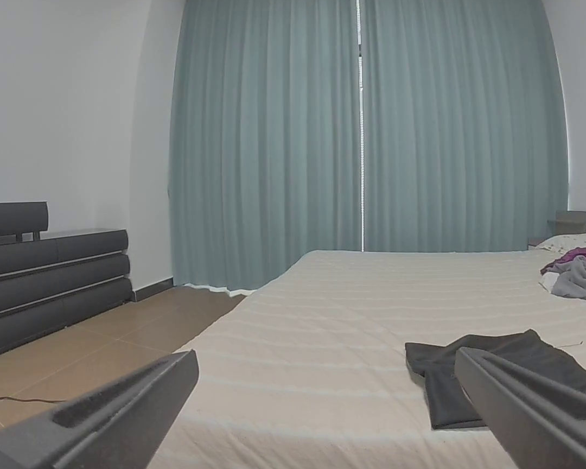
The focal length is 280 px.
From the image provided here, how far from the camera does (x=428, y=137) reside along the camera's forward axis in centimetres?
181.5

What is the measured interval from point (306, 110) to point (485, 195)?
1493mm

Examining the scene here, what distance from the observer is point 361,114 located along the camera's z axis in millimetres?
1920

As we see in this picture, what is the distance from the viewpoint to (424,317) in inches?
26.19

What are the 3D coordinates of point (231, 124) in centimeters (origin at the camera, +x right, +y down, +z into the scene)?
(-51.6, -88.8, 219.6)

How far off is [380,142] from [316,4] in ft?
4.34

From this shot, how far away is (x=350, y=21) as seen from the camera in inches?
72.81

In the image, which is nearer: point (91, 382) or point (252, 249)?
point (91, 382)

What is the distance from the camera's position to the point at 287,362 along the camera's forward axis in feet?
1.65

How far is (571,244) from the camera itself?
1.13 m

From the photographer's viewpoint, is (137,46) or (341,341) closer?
(341,341)

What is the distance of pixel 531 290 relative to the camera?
0.76 meters

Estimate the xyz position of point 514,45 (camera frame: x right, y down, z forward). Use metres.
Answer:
(1.732, -1.509, 1.531)

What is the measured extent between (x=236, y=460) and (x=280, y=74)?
2333 millimetres

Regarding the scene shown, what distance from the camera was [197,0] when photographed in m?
2.19

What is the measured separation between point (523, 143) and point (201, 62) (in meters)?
2.76

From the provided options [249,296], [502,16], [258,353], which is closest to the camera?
[258,353]

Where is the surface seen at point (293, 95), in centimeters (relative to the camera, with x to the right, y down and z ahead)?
(-1.2, -107.8, 204.3)

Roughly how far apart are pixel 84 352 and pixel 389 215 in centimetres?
205.1

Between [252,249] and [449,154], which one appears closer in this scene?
[449,154]

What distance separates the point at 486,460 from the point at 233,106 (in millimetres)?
2465

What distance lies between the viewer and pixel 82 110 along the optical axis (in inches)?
72.34

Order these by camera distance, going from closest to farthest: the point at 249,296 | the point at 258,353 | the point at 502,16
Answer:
the point at 258,353
the point at 249,296
the point at 502,16
